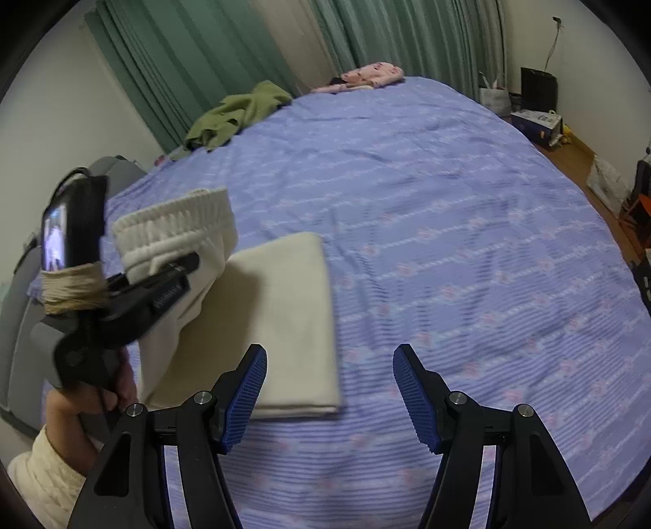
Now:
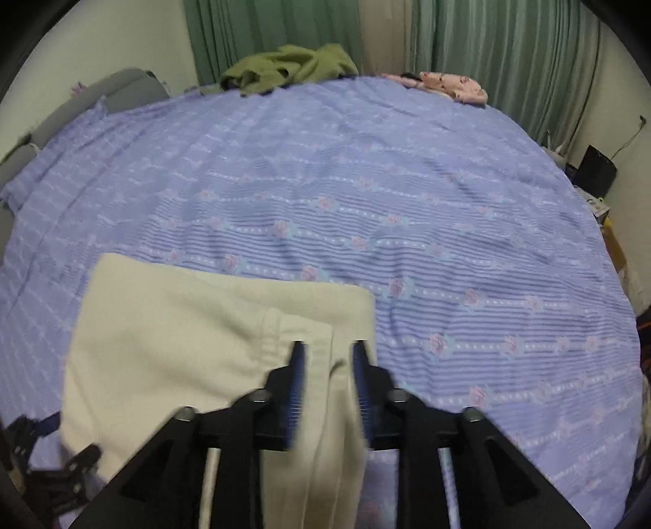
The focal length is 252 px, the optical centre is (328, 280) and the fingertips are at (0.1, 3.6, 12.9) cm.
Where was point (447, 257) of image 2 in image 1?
[365, 203]
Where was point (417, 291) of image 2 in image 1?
[348, 226]
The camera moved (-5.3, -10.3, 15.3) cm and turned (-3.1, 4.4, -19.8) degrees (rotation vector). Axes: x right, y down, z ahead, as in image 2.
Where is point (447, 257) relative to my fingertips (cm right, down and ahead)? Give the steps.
Match in image 1: (365, 203)
Lens distortion: too large to triangulate
Depth ~ 25.1 cm
Right of the camera ~ 12.8 cm
Down from the camera ~ -2.4 cm
Offset = (right, down, depth) - fingertips = (12.8, -2.4, 25.1) - (0.1, 3.6, 12.9) = (12.7, -6.0, 12.2) cm
Between the fingers? no
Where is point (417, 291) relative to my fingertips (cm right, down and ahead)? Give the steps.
Match in image 1: (348, 226)
Lens distortion: small
Corrected for the turn = (348, 226) rotated by (3.1, -4.4, 19.8) degrees = (349, 219)
Parallax in y = 219 - 291 = -72 px
Pixels from centre = 219 - 280 = -61 px
Depth = (focal length * move down - pixels from centre * move ahead) / parallax = (252 * (-10.3) - (-61) * 15.3) / (-72) = (-2595.6 - (-933.3)) / (-72) = -1662.3 / (-72) = 23.1 cm
Right of the camera ~ 8.5 cm
Down from the camera ~ 1.1 cm
Offset = (right, down, depth) - fingertips = (8.5, 1.1, 23.1) - (0.1, 3.6, 12.9) = (8.4, -2.5, 10.2) cm
Between the fingers? no
